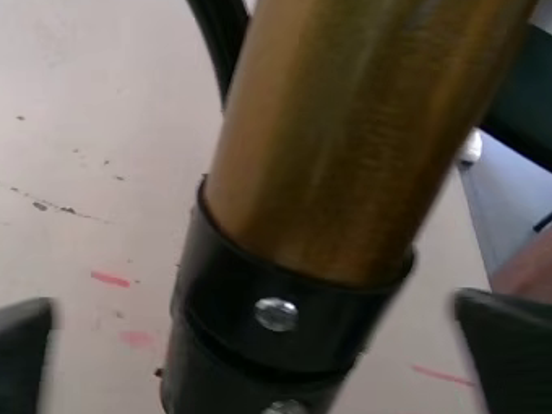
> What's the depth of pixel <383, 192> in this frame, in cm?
Pixel <383, 192> has a depth from the camera of 7.9 cm.
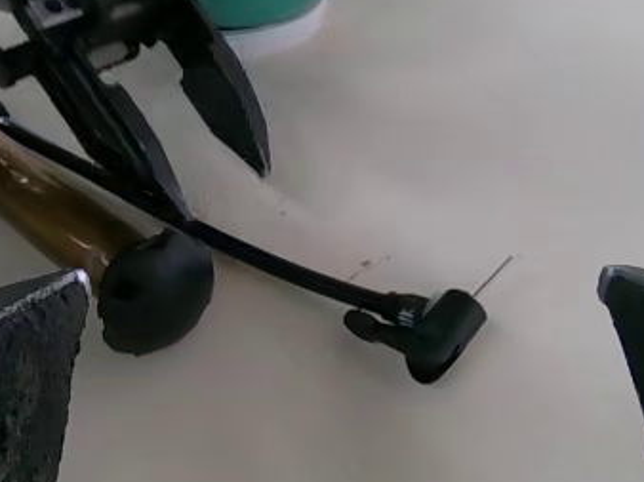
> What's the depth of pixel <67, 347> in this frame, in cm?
Pixel <67, 347> has a depth from the camera of 9.4 cm.
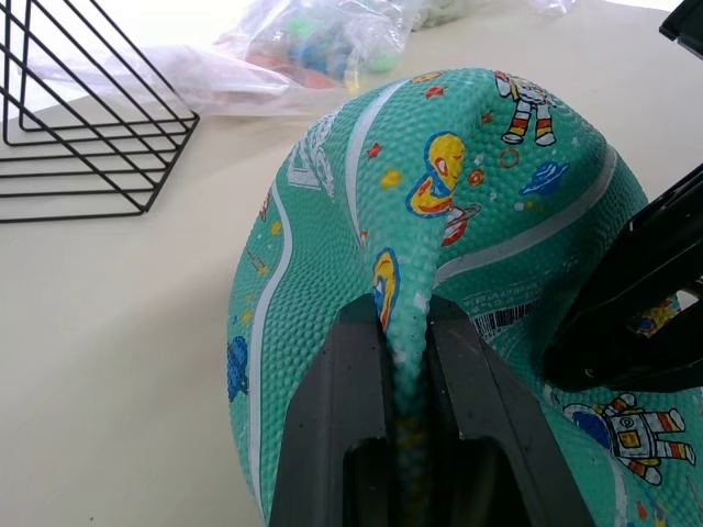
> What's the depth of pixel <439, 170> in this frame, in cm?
Pixel <439, 170> has a depth from the camera of 8.1 cm.
